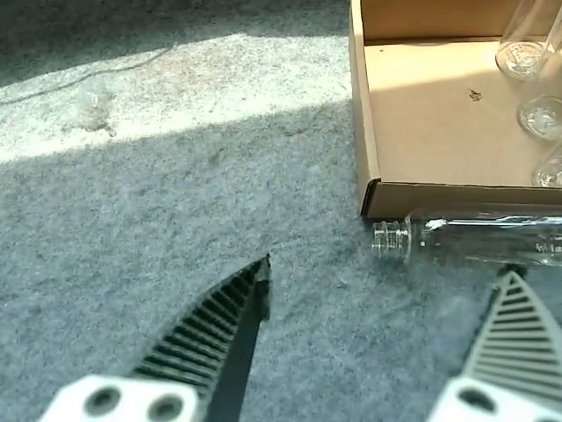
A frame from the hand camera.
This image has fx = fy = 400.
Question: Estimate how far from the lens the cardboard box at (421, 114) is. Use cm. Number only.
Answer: 26.1

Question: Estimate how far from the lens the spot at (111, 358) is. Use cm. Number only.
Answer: 20.7

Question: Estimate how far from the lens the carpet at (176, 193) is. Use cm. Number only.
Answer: 25.0

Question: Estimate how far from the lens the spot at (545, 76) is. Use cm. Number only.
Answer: 26.7

